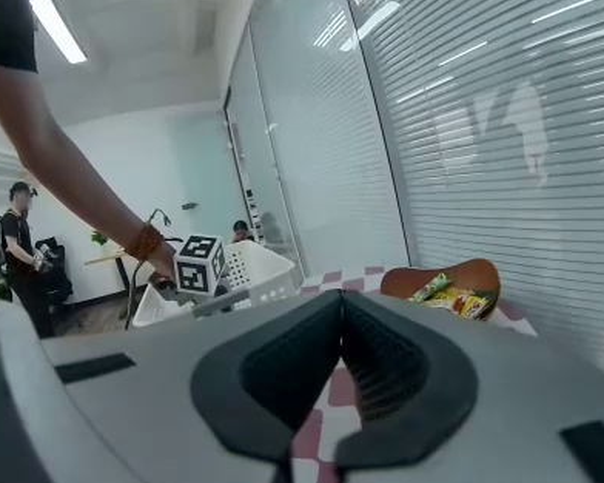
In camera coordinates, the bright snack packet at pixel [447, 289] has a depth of 0.47 meters.
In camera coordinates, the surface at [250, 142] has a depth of 2.14 meters.
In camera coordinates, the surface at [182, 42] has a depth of 2.56 meters.
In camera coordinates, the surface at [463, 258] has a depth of 0.56 meters.
